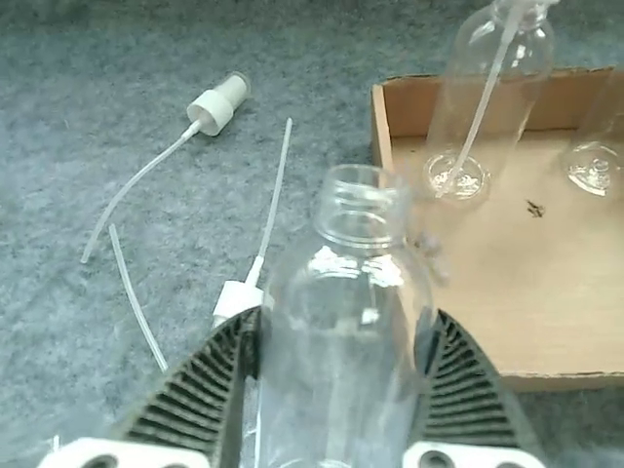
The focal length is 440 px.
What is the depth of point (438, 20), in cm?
32.4
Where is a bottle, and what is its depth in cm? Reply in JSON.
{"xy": [347, 314], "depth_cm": 10.0}
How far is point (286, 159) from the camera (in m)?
0.263
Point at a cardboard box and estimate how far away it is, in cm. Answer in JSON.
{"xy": [536, 287], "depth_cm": 21.3}
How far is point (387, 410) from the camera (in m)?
0.103
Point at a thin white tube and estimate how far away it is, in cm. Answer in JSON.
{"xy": [152, 343], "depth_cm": 20.6}
